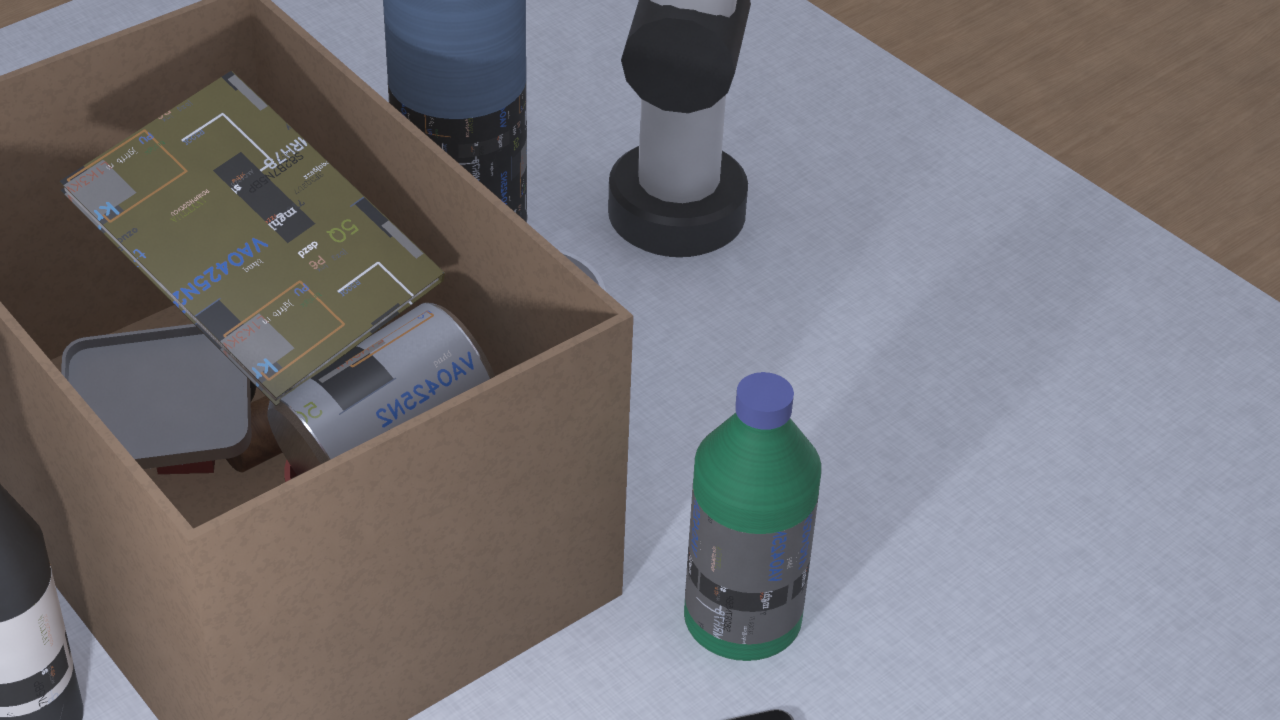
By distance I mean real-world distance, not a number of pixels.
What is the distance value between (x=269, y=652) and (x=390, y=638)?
0.264ft

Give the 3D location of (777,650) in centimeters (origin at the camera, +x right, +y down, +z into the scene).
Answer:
(7.9, 16.6, 122.5)

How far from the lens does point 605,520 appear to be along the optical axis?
3.933 ft

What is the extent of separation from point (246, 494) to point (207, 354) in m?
0.091

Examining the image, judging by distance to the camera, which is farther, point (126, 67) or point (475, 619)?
point (126, 67)

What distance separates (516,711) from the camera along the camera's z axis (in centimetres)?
119.2

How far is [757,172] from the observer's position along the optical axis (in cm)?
155.1

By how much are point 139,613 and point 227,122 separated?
293 millimetres

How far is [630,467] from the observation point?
52.42 inches

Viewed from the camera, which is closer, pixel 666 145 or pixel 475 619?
pixel 475 619

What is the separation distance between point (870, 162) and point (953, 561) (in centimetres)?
38.6

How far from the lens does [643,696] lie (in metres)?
1.202

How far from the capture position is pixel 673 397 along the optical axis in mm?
1378

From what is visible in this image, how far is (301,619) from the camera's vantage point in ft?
3.515

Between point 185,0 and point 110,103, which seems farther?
point 185,0

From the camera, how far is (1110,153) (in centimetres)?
264.5

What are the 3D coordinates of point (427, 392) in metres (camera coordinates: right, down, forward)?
(-0.115, 0.018, 1.161)
